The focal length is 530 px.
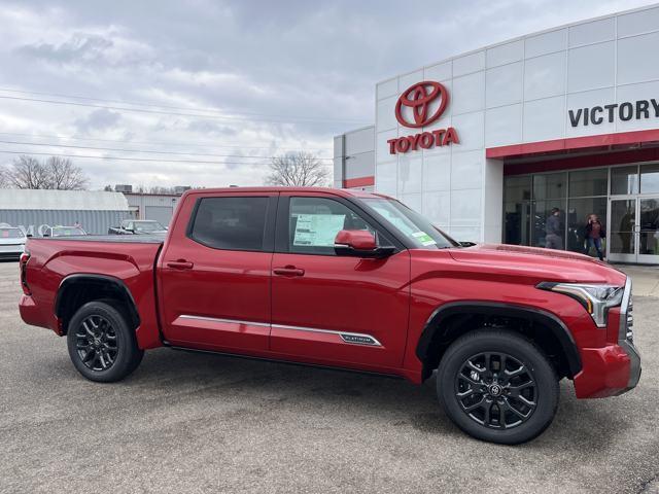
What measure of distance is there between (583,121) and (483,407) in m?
12.7

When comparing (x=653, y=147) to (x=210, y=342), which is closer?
(x=210, y=342)

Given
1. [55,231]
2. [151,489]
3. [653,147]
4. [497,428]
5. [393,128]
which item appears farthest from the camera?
[55,231]

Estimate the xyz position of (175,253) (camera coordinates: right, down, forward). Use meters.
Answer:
(-1.33, 0.06, 4.56)

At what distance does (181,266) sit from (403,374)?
2.05 meters

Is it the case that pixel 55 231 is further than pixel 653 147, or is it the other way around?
pixel 55 231

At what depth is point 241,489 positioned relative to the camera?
299 cm

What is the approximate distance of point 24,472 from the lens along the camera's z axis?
3.18m

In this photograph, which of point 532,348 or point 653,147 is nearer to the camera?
point 532,348

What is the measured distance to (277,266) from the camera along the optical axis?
4156 millimetres

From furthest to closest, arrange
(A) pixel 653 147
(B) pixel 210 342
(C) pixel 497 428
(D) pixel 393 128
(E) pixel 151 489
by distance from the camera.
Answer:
(D) pixel 393 128 > (A) pixel 653 147 > (B) pixel 210 342 > (C) pixel 497 428 > (E) pixel 151 489

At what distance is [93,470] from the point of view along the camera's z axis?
3211 mm

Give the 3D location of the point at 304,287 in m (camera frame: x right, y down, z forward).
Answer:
(-0.19, 0.31, 4.04)

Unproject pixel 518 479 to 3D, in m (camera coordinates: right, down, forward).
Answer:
(1.12, 1.38, 3.14)

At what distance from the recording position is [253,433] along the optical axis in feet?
12.3

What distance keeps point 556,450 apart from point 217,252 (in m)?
2.92

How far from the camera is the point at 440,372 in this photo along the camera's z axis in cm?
372

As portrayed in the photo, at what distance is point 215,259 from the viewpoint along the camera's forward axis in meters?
4.39

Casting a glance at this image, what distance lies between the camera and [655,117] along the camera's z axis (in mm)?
12938

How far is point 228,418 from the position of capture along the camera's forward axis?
4047mm

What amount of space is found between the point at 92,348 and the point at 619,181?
53.8 ft

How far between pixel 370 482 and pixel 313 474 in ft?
1.12

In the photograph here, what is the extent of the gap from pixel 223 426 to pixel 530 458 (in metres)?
2.13
